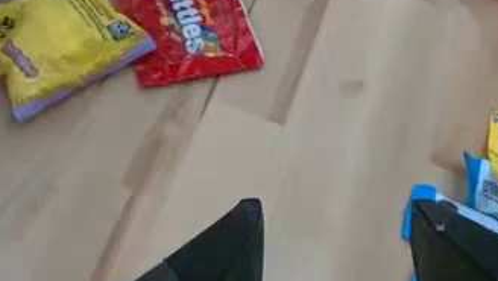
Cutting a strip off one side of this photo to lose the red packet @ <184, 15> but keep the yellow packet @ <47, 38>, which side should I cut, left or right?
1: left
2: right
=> 2
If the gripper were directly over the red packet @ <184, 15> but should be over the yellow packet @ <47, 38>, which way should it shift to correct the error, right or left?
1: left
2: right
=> 1
